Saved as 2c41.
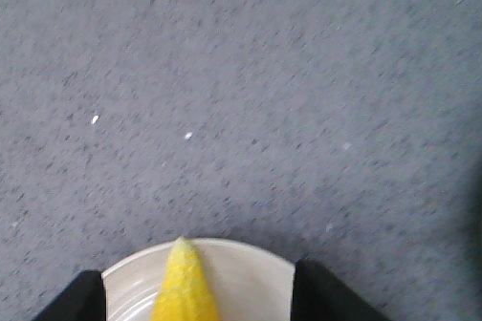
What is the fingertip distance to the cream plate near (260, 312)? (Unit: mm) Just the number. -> 176
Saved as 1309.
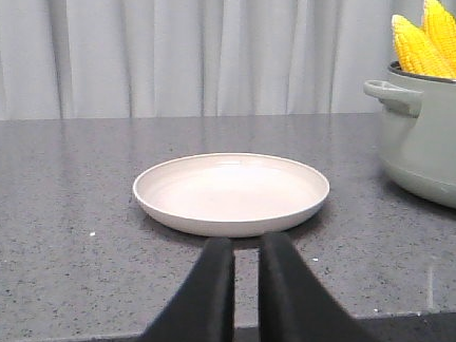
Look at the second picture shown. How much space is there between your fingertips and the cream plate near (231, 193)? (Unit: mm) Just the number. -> 444
